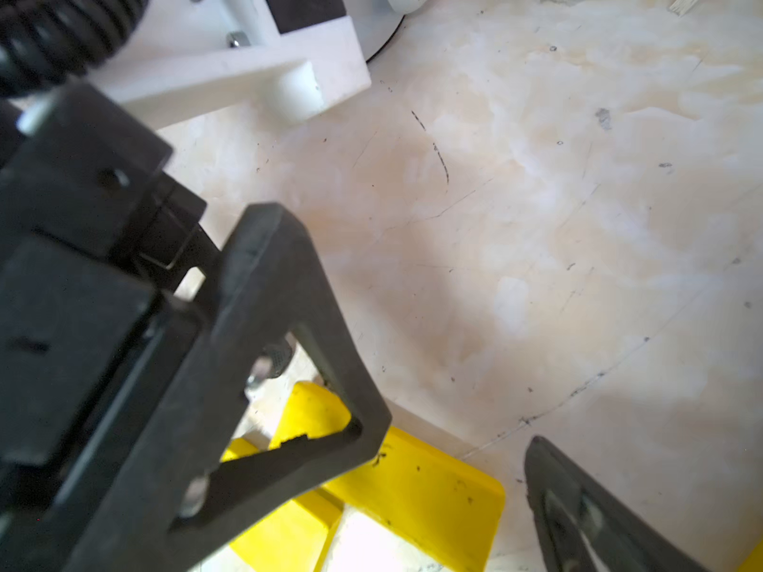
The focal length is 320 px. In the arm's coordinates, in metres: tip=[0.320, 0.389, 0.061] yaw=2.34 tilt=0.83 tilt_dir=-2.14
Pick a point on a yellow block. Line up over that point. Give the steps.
Yellow block: pixel (425, 495)
Going straight down, the gripper lands at: (367, 459)
Gap right in the image: about 0.016 m
Gap up in the image: about -0.013 m
Image right, in the arm's axes = (cos(yaw), sin(yaw)) = (cos(2.34), sin(2.34)) = (-0.696, 0.718)
Image up, in the arm's axes = (-sin(yaw), cos(yaw)) = (-0.718, -0.696)
Move = gap right * image right + gap up * image up = 0.016 * (-0.696, 0.718) + (-0.013) * (-0.718, -0.696) = (-0.002, 0.021) m
New position = tip + move = (0.320, 0.389) + (-0.002, 0.021) = (0.318, 0.410) m
Distance to move = sqrt((-0.002)^2 + 0.021^2) = 0.021 m
Lined up to begin with (within 0.02 m)? 0.021 >= 0.02, so no
